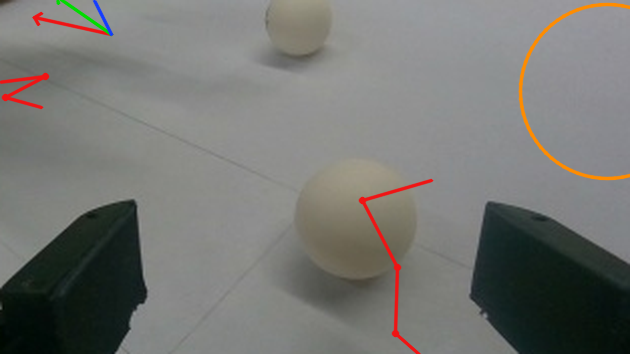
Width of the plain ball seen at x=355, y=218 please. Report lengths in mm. 38
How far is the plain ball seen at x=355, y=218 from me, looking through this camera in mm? 130
